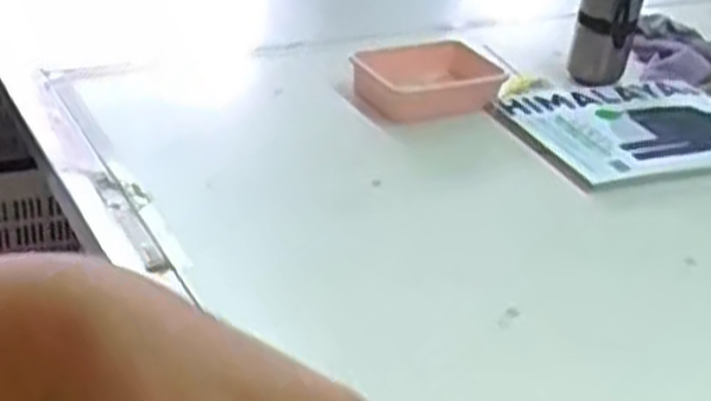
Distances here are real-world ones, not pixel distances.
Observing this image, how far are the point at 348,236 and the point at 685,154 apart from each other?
44.3 cm

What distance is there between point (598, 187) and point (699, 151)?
0.166m

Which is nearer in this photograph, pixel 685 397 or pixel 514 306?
pixel 685 397

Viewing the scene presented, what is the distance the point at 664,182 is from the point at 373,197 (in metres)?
0.332

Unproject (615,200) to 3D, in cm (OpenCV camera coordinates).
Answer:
(28.1, 0.0, 106.3)

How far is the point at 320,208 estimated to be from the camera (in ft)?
3.314

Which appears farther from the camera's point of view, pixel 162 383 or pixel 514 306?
pixel 514 306

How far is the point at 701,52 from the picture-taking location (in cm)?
144.2

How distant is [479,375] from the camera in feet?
2.583

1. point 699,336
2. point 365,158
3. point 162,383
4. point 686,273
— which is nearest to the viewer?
point 162,383

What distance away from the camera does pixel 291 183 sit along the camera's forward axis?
1.036 metres

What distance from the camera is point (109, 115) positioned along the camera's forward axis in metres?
1.145

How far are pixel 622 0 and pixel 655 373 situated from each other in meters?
0.622

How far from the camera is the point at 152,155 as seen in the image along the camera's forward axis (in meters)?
1.106

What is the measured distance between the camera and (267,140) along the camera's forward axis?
3.601 feet

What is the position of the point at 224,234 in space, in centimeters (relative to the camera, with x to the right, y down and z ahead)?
(-13.2, 3.4, 98.2)

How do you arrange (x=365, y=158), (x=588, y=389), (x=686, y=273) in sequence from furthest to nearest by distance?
(x=365, y=158), (x=686, y=273), (x=588, y=389)

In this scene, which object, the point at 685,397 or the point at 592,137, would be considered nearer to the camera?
the point at 685,397

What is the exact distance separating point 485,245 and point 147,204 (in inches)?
13.31

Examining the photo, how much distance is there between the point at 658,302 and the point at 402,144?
0.359m

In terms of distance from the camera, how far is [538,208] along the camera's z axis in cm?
102.0

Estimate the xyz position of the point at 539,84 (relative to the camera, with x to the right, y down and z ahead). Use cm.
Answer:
(24.3, -15.3, 130.2)

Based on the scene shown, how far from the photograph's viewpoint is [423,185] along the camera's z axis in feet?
3.485
